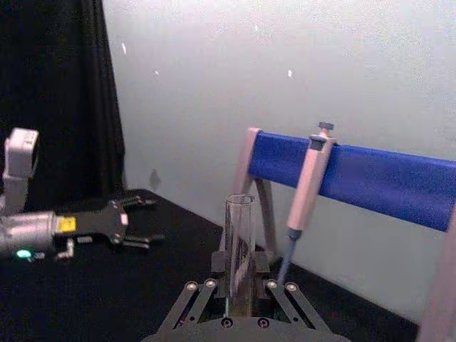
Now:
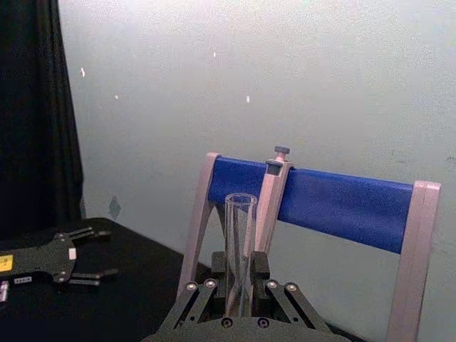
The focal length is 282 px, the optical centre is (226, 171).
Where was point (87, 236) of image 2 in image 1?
[135, 204]
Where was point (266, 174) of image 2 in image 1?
[309, 150]
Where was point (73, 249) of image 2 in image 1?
[125, 215]
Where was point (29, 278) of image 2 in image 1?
[89, 239]
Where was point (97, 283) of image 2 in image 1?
[147, 246]
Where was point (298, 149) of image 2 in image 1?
[340, 125]
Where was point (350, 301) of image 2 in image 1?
[387, 276]
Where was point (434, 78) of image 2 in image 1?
out of view
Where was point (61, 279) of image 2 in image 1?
[116, 241]
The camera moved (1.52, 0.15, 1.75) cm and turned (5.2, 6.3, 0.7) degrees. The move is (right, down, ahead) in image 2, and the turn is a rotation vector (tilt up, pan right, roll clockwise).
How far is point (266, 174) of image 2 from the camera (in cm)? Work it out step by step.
Same point in image 1: (309, 150)
Lens distortion: small
With the camera's turn undone = (309, 150) rotated by (-5.2, -6.3, -0.7) degrees = (276, 175)
Shift in x = 276 − 266 = 10 px
Pixels from centre = 276 − 226 = 50 px
Depth = (focal length × move right − pixels from centre × move ahead) / shift = (282 × 1.52 − 50 × 1.75) / 10 = (428.64 − 87.5) / 10 = 341.14 / 10 = 34.1 cm
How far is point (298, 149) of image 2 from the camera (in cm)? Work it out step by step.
Same point in image 1: (340, 125)
Lens distortion: small
With the camera's turn undone = (340, 125) rotated by (-5.2, -6.3, -0.7) degrees = (304, 151)
Shift in x = 304 − 298 = 6 px, too small to triangulate
Depth by eye ≈ 46.3 cm
